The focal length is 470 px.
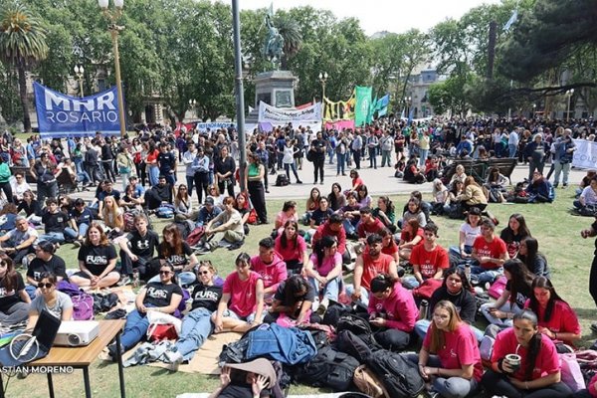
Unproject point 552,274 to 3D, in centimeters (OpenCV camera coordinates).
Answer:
(403, 119, 751)

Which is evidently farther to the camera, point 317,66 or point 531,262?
point 317,66

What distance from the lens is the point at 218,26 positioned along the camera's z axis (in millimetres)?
54938

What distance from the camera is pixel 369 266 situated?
6438mm

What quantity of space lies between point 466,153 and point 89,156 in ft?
43.0

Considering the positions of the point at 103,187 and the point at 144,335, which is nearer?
the point at 144,335

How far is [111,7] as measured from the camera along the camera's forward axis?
1865 inches

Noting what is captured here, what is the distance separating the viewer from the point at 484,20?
61.7 m

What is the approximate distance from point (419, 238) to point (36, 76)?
52.6 metres

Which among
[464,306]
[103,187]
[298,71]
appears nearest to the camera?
[464,306]

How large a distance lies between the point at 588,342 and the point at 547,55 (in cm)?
2730

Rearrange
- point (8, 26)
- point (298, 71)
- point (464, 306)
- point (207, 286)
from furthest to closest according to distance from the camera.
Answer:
point (298, 71)
point (8, 26)
point (207, 286)
point (464, 306)

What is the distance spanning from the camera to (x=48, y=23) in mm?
46438

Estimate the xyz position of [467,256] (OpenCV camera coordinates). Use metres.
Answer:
(2.72, 0.92, 7.63)

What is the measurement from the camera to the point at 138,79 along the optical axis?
48875mm

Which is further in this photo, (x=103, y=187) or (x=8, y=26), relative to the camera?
(x=8, y=26)

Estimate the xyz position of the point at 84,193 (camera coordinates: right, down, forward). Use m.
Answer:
(-6.84, -0.17, 15.09)

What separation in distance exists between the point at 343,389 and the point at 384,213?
557cm

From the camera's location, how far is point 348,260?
8.15m

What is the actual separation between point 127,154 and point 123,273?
7.60 meters

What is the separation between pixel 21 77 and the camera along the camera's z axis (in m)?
43.4

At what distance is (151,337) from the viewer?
561 centimetres

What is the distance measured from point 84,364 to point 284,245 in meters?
4.37
